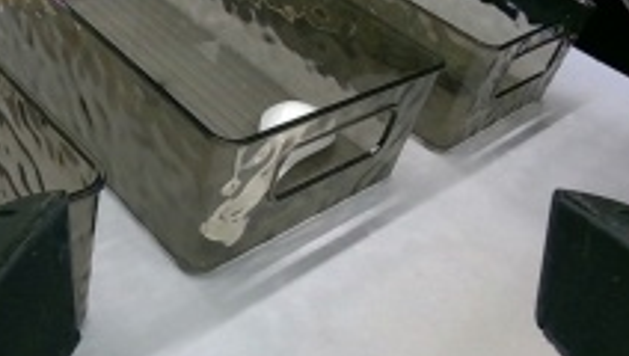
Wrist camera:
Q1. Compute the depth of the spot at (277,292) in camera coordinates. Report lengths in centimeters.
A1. Approximately 28.9 centimeters.

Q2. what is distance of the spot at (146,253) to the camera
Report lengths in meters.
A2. Approximately 0.284 meters.

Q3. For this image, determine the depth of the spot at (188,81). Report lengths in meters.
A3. Approximately 0.396 meters.

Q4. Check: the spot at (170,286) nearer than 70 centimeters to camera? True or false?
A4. True.

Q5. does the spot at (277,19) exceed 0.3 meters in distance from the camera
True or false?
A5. True.

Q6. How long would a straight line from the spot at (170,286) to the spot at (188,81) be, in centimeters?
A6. Approximately 16.3 centimeters.

